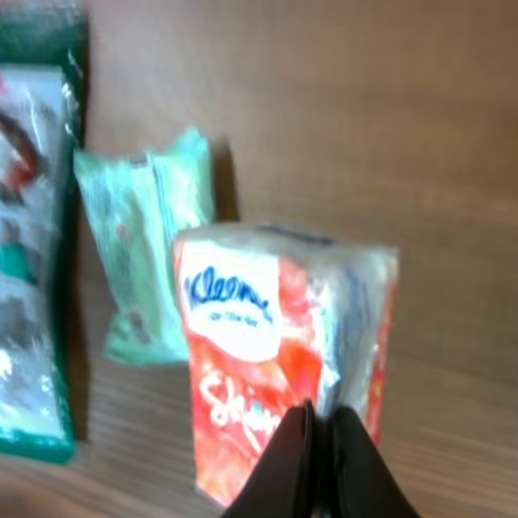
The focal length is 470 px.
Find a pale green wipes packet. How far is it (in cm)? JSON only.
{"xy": [146, 193], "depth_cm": 25.4}
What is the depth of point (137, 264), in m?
0.257
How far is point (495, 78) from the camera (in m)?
0.227
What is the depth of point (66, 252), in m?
0.301
